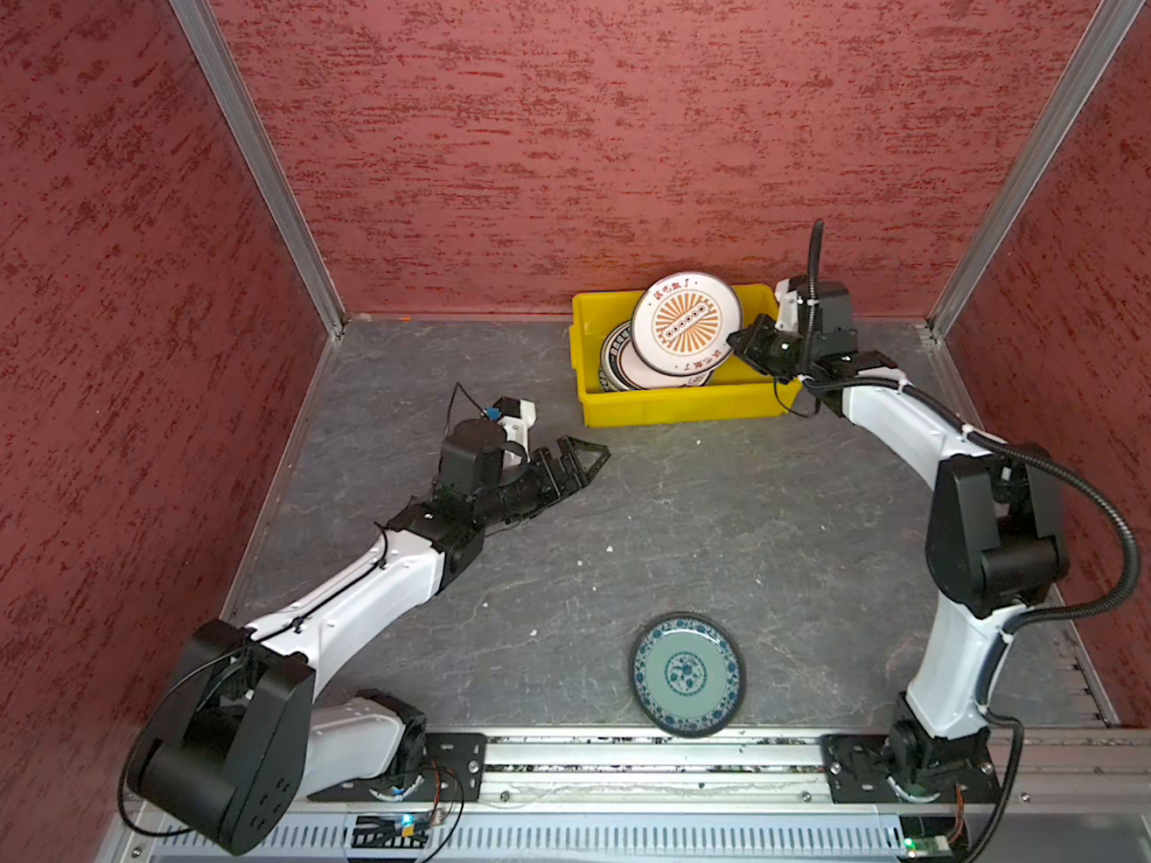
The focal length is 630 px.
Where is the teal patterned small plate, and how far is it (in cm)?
(688, 669), 82.7 cm
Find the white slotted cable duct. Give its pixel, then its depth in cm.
(877, 835), 71.6 cm
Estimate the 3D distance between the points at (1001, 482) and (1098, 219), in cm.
57.1
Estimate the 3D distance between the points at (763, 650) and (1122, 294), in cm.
67.7
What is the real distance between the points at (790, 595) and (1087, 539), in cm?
43.4
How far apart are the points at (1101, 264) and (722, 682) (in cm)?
77.7
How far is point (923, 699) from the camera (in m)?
0.653
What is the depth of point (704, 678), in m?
0.819
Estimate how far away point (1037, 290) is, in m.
1.020
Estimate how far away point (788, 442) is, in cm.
107.6
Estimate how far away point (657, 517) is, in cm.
97.7
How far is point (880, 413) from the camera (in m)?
0.658
